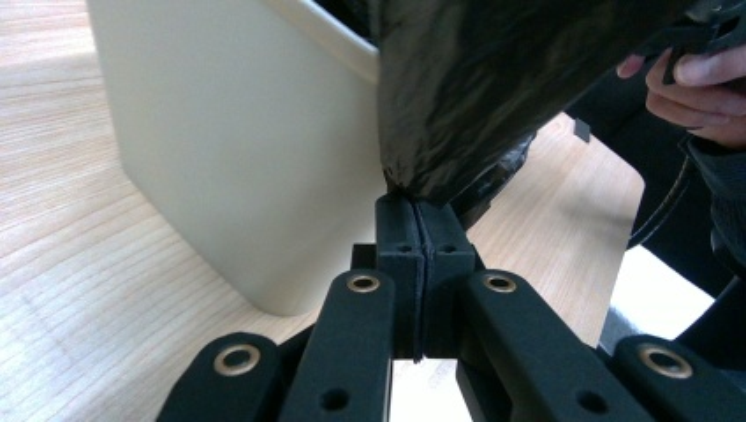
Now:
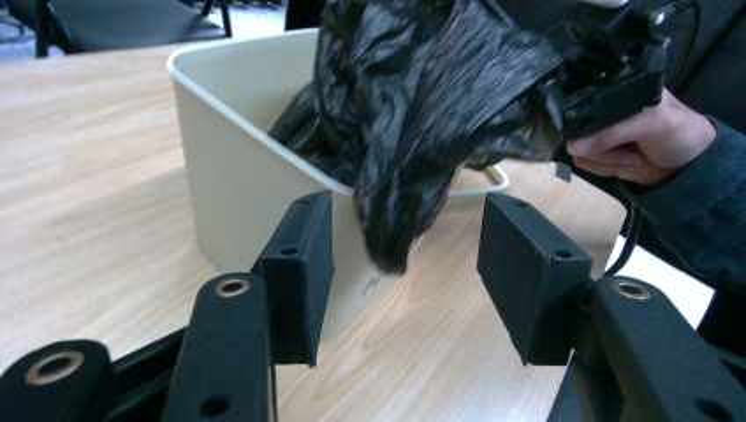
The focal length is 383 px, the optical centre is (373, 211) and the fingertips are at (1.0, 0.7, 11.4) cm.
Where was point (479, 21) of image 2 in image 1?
out of view
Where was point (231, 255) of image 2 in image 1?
[170, 180]
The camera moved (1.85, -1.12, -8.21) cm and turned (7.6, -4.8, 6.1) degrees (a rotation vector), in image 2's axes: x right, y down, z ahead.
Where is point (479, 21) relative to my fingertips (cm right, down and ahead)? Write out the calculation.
In image 1: out of view, so can't triangulate
Depth by eye ≈ 17.5 cm
Right of the camera = (x - centre x) × depth / focal length = (479 - 373) × 17.5 / 383 = 4.8 cm
Down from the camera = (y - centre y) × depth / focal length = (21 - 211) × 17.5 / 383 = -8.7 cm
Offset = (right, down, depth) - fingertips = (4.8, -8.7, 17.5) - (1.0, 0.7, 11.4) = (3.8, -9.4, 6.1) cm
Between the fingers? no
